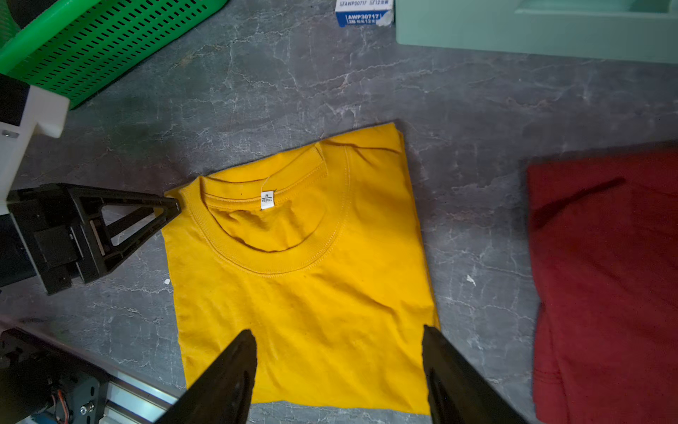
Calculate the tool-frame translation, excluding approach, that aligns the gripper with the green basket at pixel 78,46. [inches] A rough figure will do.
10in to the left and 5in up
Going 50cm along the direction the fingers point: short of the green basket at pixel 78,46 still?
No
